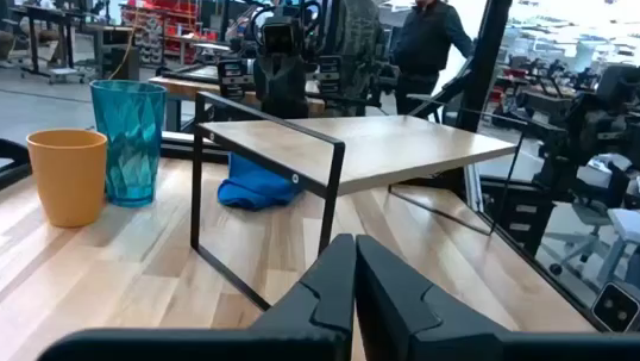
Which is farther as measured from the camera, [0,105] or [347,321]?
[0,105]

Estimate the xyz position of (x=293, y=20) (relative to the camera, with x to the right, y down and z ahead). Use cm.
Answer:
(-3.8, -23.0, 55.9)

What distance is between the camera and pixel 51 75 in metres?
5.038

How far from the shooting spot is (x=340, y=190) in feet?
0.980

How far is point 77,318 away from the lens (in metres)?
0.324

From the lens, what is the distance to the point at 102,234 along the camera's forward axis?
453 millimetres

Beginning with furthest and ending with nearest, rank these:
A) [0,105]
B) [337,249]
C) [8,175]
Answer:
[0,105] → [8,175] → [337,249]

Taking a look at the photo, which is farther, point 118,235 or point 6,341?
point 118,235

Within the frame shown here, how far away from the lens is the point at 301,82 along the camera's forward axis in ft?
1.888

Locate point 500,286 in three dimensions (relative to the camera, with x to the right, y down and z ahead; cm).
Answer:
(22.4, 13.2, 47.1)

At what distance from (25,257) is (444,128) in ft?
1.869

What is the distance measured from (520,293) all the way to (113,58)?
18.594ft

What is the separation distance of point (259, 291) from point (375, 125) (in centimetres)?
28.2

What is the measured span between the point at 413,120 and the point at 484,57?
0.202m

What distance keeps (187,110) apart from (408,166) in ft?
5.903

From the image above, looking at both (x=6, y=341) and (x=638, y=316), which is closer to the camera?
(x=6, y=341)

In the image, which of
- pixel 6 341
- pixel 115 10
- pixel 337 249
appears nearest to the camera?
pixel 337 249

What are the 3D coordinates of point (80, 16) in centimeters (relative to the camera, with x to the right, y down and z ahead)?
(-282.2, -193.3, 455.7)

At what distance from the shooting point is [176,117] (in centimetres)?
183.4

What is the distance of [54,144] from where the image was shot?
45.8 cm

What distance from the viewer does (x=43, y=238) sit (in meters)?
0.425

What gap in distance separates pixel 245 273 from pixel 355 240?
0.346m

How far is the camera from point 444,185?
0.810 metres
